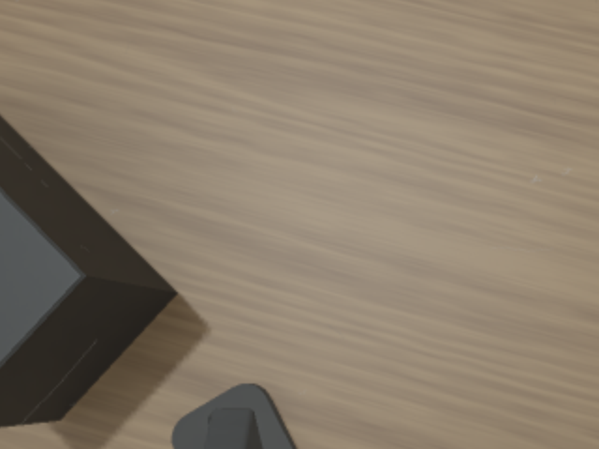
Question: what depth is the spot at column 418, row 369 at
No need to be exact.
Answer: 19 cm.

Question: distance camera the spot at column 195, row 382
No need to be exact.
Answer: 20 cm.

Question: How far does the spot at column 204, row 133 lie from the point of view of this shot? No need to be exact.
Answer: 21 cm.

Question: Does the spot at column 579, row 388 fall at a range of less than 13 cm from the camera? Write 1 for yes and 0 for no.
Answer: 0

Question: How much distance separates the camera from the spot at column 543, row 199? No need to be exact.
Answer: 19 cm.

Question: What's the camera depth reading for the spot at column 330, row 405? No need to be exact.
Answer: 19 cm.

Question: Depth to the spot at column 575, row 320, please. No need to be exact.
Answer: 18 cm.

